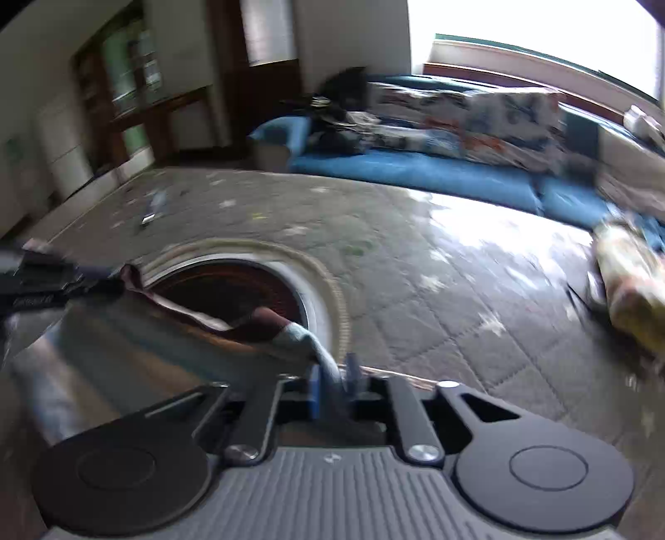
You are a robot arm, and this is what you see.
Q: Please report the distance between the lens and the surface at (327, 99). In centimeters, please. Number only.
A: 142
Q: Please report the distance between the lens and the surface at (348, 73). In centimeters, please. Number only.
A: 150
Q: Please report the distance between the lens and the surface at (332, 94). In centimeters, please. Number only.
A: 156
